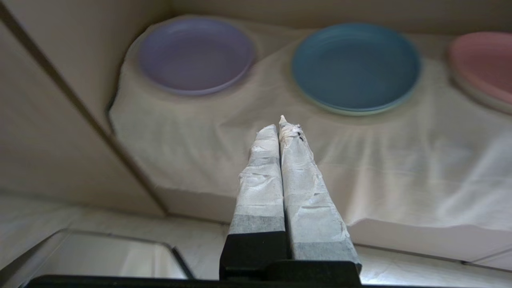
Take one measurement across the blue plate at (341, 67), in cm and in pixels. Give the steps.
Physical size ≈ 18.7 cm
Edges: (292, 61), (418, 77)
Size in pixels = √((418 − 292)² + (77 − 61)²) = 127 px
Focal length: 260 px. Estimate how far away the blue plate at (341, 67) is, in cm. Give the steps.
Distance from the camera = focal length × physical size / size in pixels = 260 × 18.7 / 127 = 38.3 cm
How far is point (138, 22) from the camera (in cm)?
48.5
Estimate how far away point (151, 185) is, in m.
0.585
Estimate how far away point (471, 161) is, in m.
0.364
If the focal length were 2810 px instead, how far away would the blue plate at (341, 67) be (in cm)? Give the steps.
Distance from the camera = focal length × physical size / size in pixels = 2810 × 18.7 / 127 = 413.8 cm
